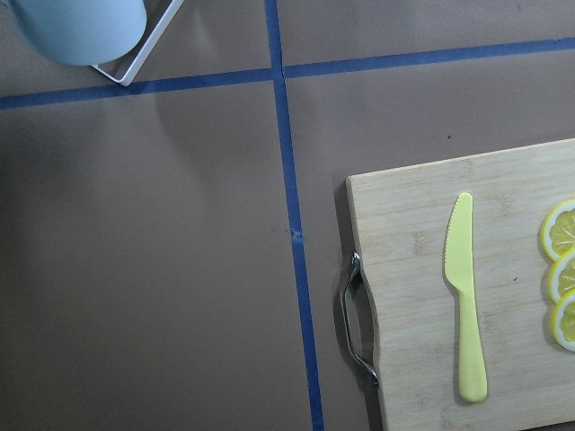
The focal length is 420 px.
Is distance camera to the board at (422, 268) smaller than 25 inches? yep
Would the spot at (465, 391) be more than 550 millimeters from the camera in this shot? nope
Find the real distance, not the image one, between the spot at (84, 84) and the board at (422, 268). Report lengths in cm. They're about 31.2 centimeters apart.
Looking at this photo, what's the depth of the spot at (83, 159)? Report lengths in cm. Approximately 33.8 centimeters.
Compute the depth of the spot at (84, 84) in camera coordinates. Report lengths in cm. Around 33.5 centimeters.
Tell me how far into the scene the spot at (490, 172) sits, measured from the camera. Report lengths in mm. Around 341 millimeters.
